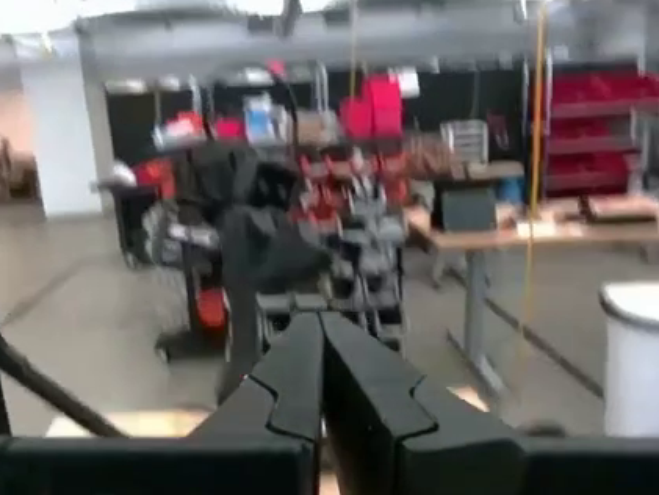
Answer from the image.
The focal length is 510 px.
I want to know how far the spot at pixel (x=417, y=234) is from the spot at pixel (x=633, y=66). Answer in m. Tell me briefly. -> Somewhere around 3.92 metres.
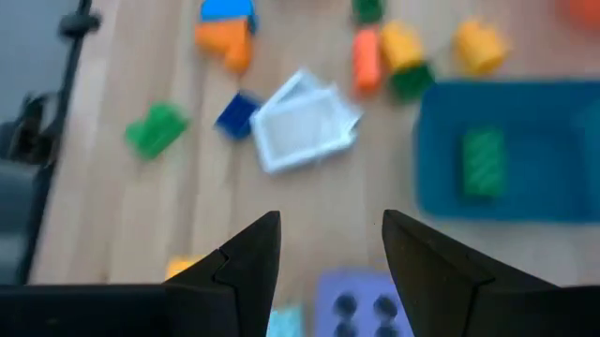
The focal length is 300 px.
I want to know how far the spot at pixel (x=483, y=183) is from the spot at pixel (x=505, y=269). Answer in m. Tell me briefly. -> Somewhere around 0.26 metres.
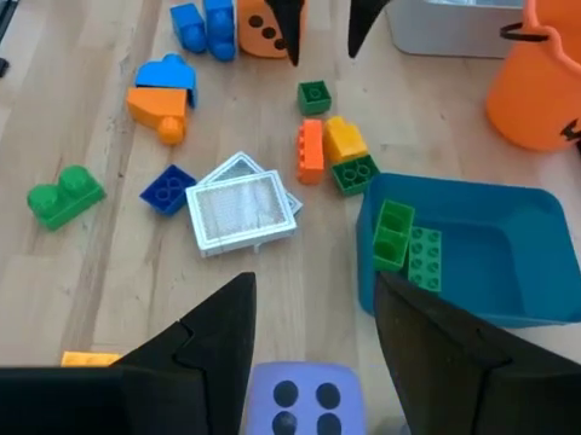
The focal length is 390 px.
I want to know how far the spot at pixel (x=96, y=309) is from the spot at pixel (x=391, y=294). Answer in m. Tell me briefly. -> Somewhere around 0.33 metres.
